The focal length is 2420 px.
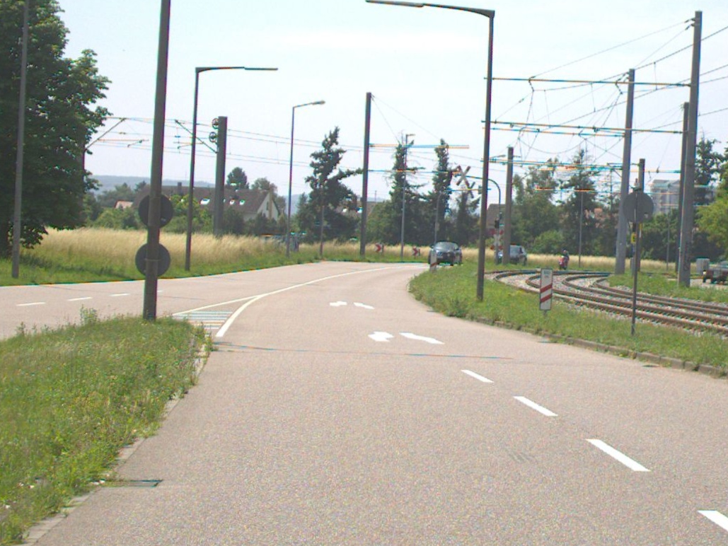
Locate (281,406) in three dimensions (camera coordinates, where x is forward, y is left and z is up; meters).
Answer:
(23.47, 0.80, -1.28)

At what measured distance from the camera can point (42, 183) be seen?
71958 mm

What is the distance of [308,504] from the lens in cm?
1470

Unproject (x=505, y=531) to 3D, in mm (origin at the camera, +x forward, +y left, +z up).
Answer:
(13345, -780, -1418)

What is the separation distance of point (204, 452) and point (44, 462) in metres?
2.96

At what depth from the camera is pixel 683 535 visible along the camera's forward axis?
13.2 meters

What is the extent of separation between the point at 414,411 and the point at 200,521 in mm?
9520

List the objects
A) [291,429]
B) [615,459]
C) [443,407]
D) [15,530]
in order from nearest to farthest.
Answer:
[15,530] → [615,459] → [291,429] → [443,407]

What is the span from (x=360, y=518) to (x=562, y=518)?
1.19 meters

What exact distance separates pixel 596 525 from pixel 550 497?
166cm

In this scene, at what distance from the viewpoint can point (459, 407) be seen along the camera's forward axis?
2401 centimetres

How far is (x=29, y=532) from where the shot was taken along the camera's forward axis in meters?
12.5

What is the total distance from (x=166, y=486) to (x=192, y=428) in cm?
450

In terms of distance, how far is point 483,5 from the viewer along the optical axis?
70.7 meters

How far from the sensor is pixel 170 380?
24.2m

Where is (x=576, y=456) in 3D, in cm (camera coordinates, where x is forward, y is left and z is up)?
(1845, -162, -139)

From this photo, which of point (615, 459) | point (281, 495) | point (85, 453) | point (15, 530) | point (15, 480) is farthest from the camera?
point (615, 459)

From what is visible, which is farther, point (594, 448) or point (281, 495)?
point (594, 448)

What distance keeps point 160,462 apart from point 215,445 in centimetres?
144

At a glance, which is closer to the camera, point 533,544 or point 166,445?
point 533,544

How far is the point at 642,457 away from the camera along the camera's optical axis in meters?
18.4

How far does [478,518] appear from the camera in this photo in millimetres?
14011

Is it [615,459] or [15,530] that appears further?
[615,459]
